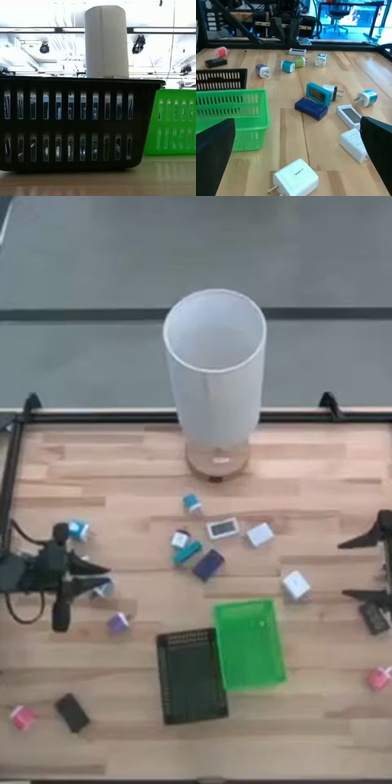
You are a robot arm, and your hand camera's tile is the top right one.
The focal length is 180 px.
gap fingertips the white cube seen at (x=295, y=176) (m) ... 0.136
